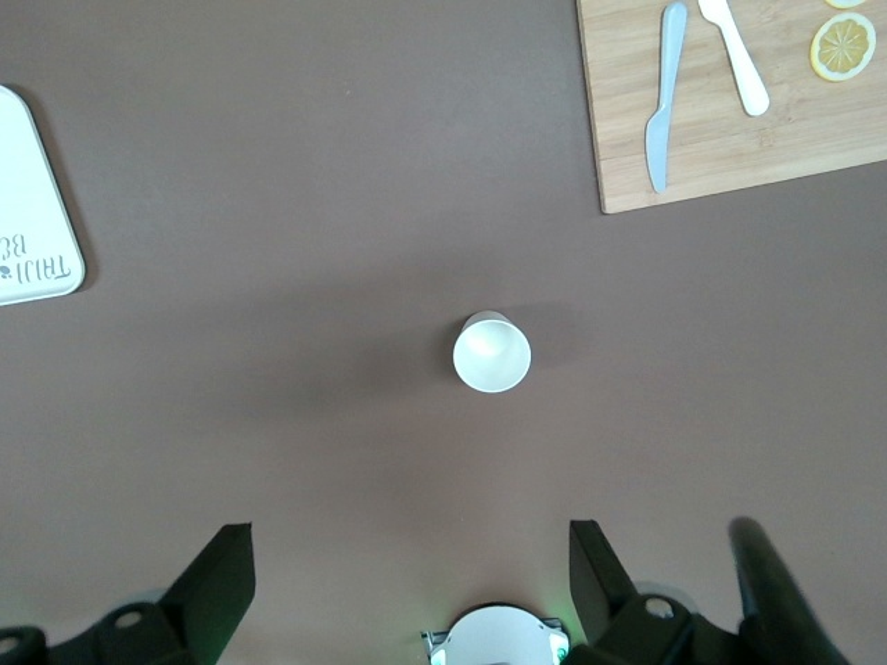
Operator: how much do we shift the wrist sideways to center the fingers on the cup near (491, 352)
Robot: 6.1 centimeters to the right.
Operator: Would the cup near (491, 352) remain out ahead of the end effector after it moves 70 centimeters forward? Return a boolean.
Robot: False
